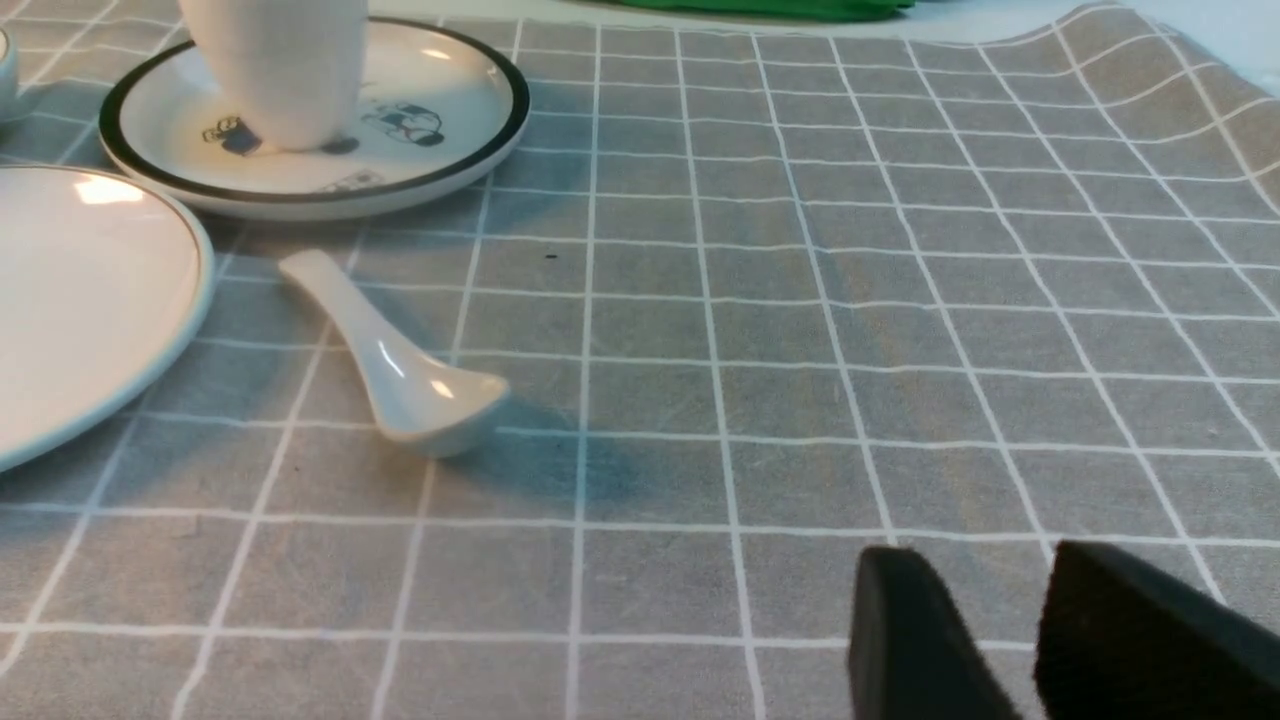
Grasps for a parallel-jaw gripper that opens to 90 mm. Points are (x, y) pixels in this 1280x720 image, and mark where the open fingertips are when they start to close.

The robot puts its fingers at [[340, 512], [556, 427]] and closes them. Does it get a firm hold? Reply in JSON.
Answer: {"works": false, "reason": "slips"}

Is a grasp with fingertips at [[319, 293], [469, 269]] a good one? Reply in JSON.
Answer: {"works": false, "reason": "finger_hits_object"}

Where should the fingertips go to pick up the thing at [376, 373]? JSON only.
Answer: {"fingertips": [[319, 398], [460, 344]]}

